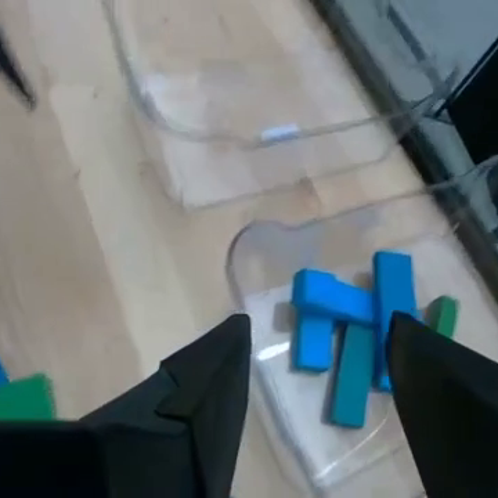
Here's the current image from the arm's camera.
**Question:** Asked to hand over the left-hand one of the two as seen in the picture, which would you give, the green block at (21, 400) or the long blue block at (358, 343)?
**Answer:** the green block

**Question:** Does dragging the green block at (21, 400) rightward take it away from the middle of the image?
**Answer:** no

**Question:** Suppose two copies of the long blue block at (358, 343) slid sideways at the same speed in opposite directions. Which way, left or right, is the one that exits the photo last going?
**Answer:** left

